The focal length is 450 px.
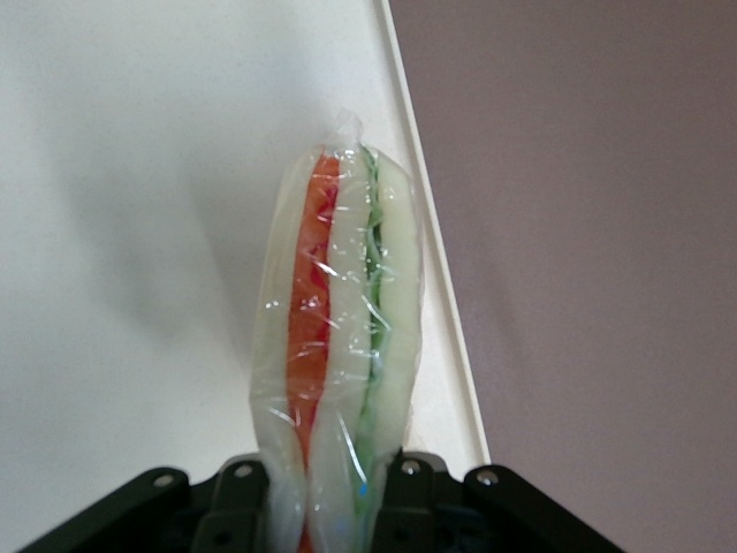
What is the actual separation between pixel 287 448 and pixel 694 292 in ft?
0.766

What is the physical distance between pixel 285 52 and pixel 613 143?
0.561 feet

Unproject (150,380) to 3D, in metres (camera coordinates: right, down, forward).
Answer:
(-0.109, 0.051, 0.216)

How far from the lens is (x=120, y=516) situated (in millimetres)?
91

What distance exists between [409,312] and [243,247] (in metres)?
0.105

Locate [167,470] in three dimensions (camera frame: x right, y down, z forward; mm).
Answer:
(-50, 47, 107)

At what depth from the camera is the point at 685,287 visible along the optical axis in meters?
0.237

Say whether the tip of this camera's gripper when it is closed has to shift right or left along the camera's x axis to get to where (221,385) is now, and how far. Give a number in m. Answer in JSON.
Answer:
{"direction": "left", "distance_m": 0.065}

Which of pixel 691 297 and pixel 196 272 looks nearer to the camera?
pixel 196 272

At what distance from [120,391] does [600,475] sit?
0.840 ft

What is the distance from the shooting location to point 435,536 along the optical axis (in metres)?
0.077

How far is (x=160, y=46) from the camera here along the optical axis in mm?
204

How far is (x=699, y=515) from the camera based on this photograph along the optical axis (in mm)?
250

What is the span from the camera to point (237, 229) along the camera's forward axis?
0.700ft

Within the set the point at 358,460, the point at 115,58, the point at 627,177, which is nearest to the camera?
the point at 358,460

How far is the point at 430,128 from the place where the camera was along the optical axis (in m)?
0.219

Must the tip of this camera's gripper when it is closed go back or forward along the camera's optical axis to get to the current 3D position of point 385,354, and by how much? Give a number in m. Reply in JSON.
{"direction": "back", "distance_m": 0.020}

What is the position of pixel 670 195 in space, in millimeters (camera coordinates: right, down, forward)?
(157, -43, 233)

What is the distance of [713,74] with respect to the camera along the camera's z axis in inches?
9.01

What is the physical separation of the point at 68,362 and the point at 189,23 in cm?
17.1

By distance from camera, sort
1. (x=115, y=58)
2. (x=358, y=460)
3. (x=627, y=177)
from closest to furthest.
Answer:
(x=358, y=460) → (x=115, y=58) → (x=627, y=177)

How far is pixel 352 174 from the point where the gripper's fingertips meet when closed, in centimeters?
8.9

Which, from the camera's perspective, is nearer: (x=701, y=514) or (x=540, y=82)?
(x=540, y=82)

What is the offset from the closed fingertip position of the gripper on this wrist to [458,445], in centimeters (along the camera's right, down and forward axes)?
(5.4, 3.4, 7.5)

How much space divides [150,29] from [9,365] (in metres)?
0.173

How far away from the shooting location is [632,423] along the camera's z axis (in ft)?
0.792

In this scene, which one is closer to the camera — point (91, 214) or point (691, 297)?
point (91, 214)
